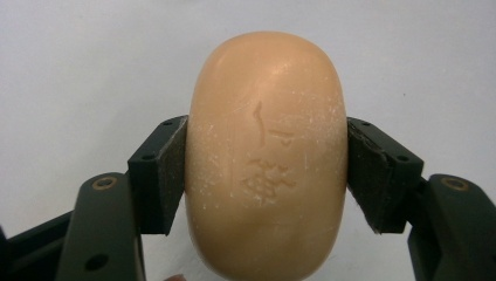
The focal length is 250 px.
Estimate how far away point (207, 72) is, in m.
0.094
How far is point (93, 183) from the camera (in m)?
0.072
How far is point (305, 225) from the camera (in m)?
0.082
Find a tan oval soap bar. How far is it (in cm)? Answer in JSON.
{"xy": [267, 138], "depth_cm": 8.0}
